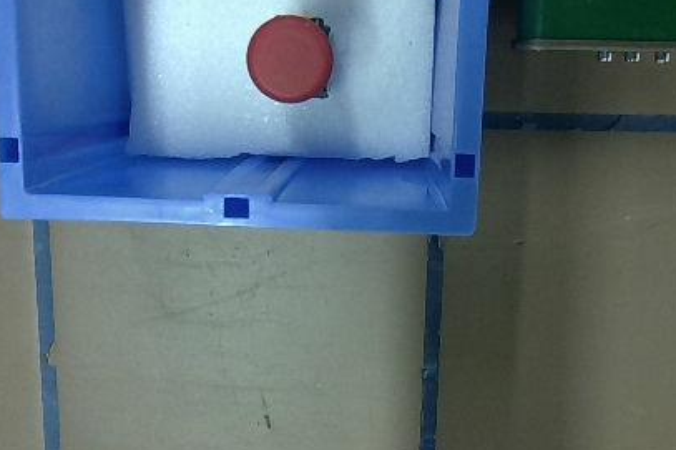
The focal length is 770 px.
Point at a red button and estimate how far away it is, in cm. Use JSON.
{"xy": [291, 55], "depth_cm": 33.6}
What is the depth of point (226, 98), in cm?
41.8
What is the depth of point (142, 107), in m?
0.42
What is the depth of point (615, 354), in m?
0.48
